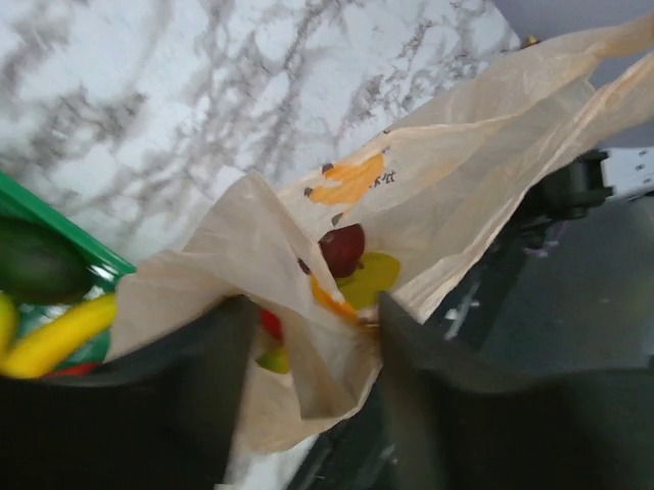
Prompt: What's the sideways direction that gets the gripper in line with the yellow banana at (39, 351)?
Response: left

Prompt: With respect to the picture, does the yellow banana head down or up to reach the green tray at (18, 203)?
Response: up

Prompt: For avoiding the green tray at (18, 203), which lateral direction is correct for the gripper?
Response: right

